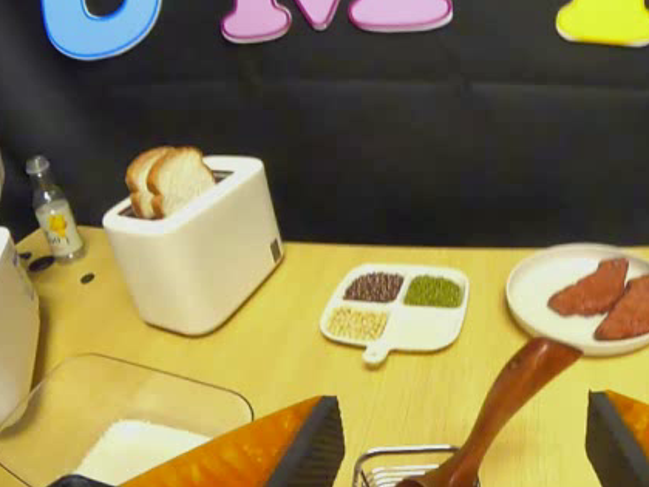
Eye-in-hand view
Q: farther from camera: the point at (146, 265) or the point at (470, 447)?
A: The point at (146, 265).
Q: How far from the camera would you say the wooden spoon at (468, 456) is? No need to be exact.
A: About 26 cm.
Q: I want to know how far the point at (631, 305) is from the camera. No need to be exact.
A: About 44 cm.
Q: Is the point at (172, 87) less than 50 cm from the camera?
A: No.
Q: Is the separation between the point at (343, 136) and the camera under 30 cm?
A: No.
